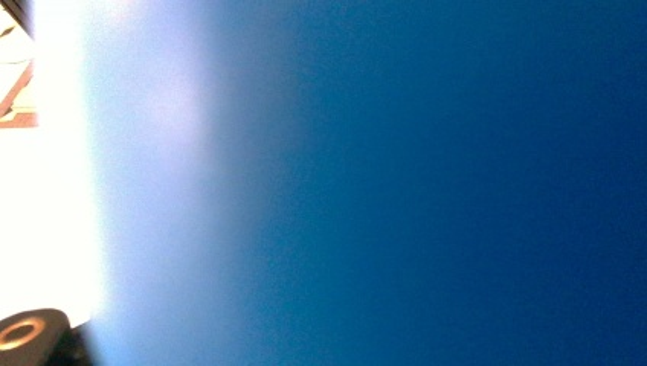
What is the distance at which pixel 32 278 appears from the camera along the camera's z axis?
28.3 cm
